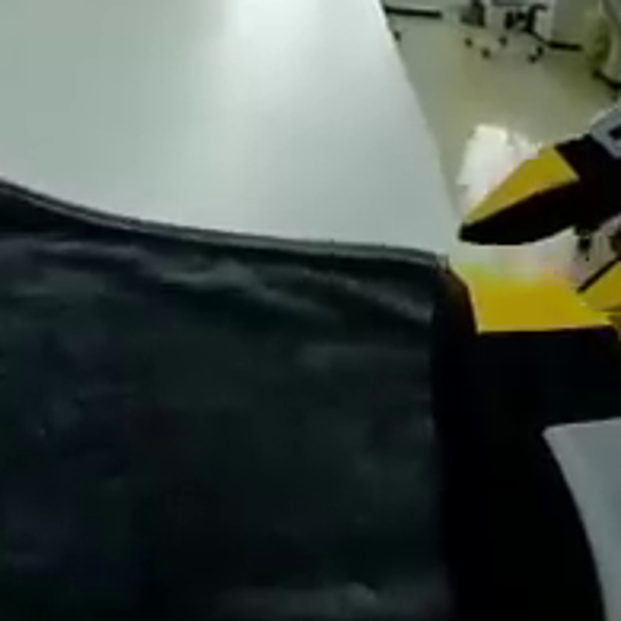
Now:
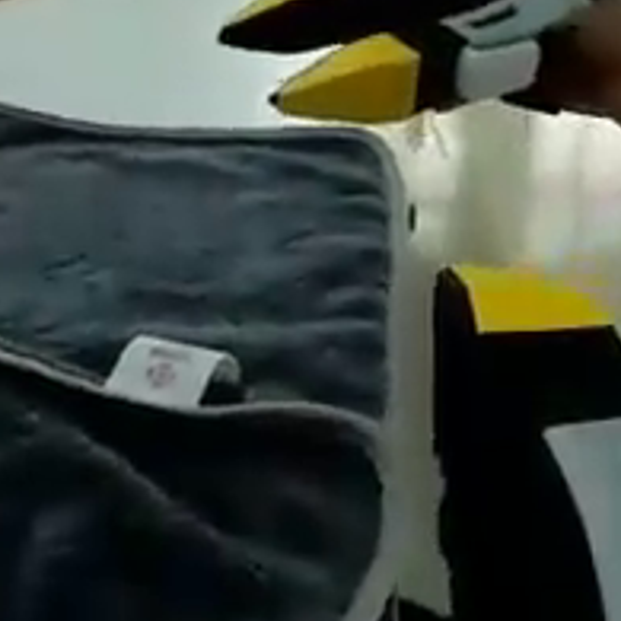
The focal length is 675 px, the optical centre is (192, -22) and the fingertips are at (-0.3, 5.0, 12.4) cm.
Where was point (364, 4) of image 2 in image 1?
[600, 184]
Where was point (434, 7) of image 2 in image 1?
out of view
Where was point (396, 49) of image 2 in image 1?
out of view
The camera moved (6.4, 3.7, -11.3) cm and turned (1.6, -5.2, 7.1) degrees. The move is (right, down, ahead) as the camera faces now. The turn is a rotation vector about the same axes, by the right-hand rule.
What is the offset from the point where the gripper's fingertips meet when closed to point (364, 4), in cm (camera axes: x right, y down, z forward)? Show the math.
Match in image 1: (600, 184)
Lens distortion: too large to triangulate
Estimated depth: about 26.9 cm
Right of the camera: about 7.0 cm
Down from the camera: about 1.1 cm
From the fingertips = (right, down, depth) - fingertips = (7.0, 1.1, 26.9) - (-0.3, 5.0, 12.4) = (7.3, -3.9, 14.5) cm
If I closed now, would that point be between the fingertips? no
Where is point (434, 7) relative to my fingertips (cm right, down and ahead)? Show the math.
Match in image 1: out of view, so can't triangulate
Estimated depth: about 27.3 cm
Right of the camera: about 10.3 cm
Down from the camera: about 1.3 cm
From the fingertips = (right, down, depth) - fingertips = (10.3, 1.3, 27.3) - (-0.3, 5.0, 12.4) = (10.6, -3.7, 14.9) cm
If I closed now, would that point be between the fingertips? no
